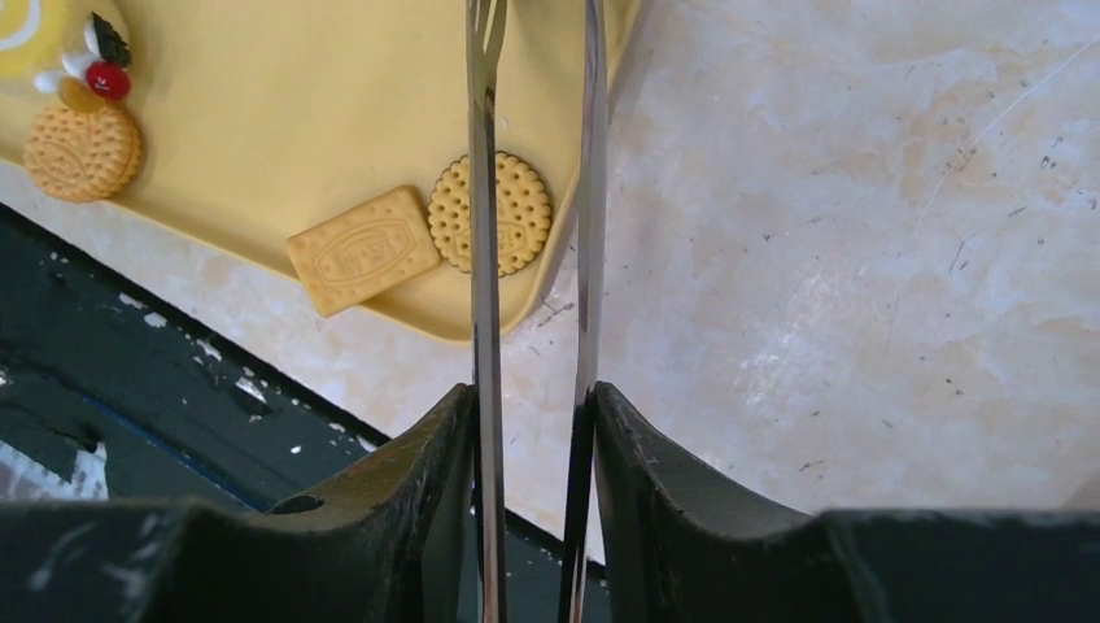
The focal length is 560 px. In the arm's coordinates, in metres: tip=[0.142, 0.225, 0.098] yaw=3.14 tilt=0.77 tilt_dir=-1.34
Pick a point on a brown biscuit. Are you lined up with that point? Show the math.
Brown biscuit: pixel (369, 249)
Going straight down, the gripper lands at: (582, 340)
Gap right in the picture ~ -0.084 m
Gap up in the picture ~ 0.036 m
Picture right, in the arm's axes = (cos(yaw), sin(yaw)) = (cos(3.14), sin(3.14)) = (-1.000, 0.002)
Picture up, in the arm's axes = (-sin(yaw), cos(yaw)) = (-0.002, -1.000)
Move = gap right * picture right + gap up * picture up = -0.084 * (-1.000, 0.002) + 0.036 * (-0.002, -1.000) = (0.084, -0.036) m
Target = tip + move = (0.142, 0.225) + (0.084, -0.036) = (0.226, 0.189) m
Distance to move = sqrt(0.084**2 + (-0.036)**2) = 0.091 m
Lined up (within 0.02 m)? 0.091 >= 0.02, so no
